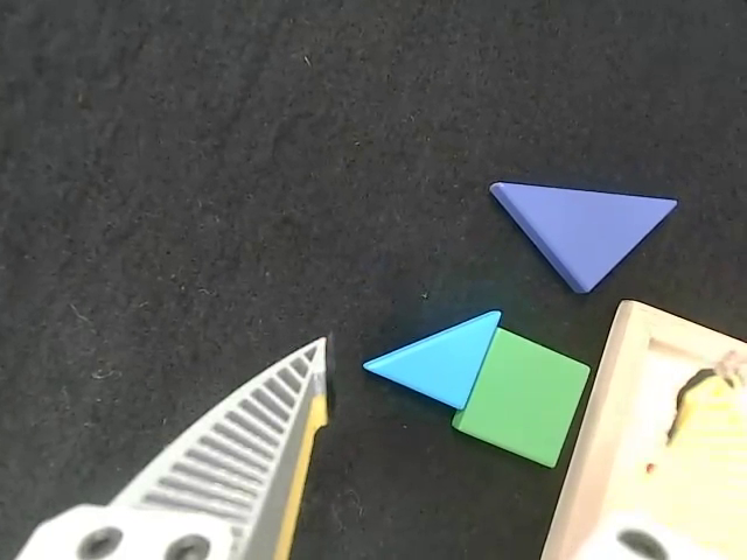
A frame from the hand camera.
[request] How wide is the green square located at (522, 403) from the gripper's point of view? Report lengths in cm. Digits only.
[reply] 3.4
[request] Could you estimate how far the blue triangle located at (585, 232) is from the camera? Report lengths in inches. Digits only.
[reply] 6.9
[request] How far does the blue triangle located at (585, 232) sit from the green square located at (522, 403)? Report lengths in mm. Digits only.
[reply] 59
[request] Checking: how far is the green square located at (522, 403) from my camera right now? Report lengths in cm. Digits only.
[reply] 16.7
